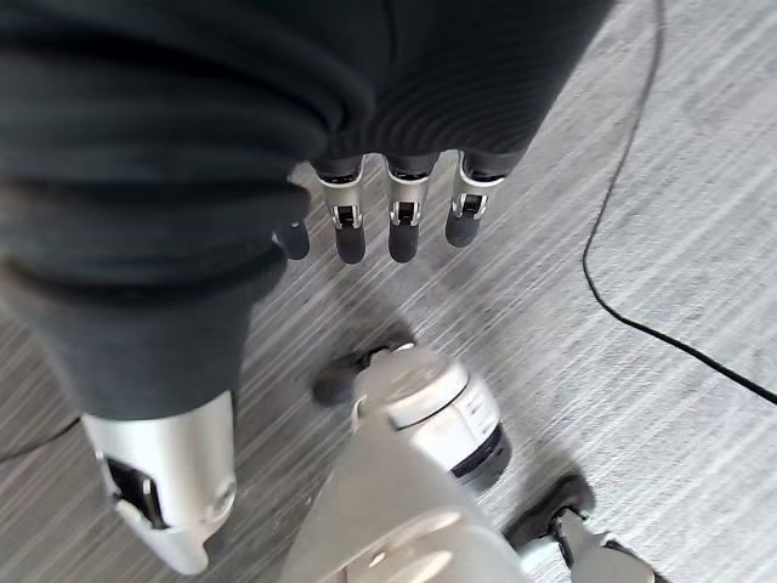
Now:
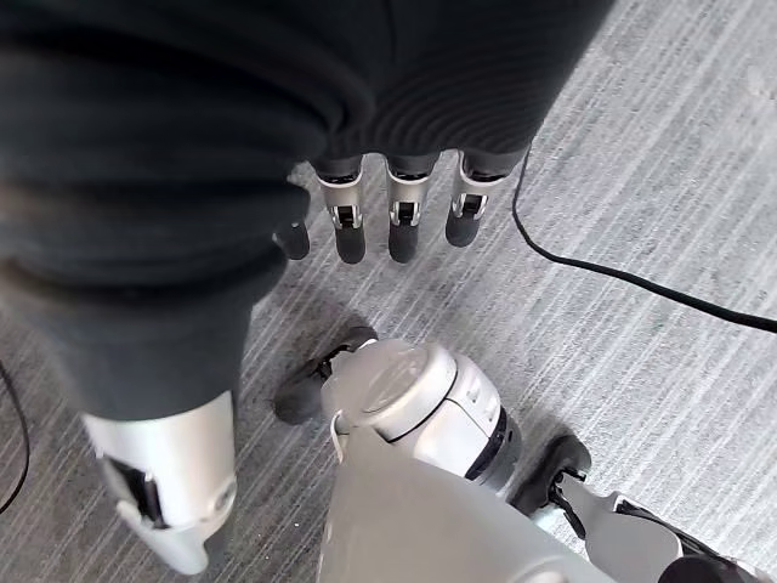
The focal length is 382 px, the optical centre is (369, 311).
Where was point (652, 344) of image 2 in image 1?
[681, 406]
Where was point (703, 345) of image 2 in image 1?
[732, 418]
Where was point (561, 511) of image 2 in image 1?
[557, 544]
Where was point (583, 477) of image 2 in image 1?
[585, 517]
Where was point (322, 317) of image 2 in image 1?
[372, 316]
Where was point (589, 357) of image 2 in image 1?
[615, 406]
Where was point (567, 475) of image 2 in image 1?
[569, 511]
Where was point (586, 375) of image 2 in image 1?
[609, 423]
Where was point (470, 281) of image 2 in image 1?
[515, 310]
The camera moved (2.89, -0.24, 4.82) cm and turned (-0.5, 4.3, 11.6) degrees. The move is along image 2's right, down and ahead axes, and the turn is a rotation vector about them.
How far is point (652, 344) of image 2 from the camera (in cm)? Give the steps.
Match in image 1: (681, 406)
Lens distortion: small
With the camera's turn undone = (681, 406) rotated by (0.5, -4.3, -11.6) degrees = (647, 339)
Parallax in x = 647 - 652 = -5 px, too small to triangulate
Depth by eye ≈ 59.0 cm
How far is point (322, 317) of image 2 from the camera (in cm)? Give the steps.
Match in image 1: (372, 316)
Lens distortion: small
With the camera's turn undone = (372, 316) rotated by (0.5, -4.3, -11.6) degrees = (344, 315)
Parallax in x = 344 - 322 = 22 px
Pixels from centre = 344 - 369 = -25 px
Depth = (focal length · move right - pixels from centre · move ahead) / parallax = (382 · 2.89 - (-25) · 4.82) / 22 = (1103.98 - (-120.5)) / 22 = 1224.48 / 22 = 55.7 cm
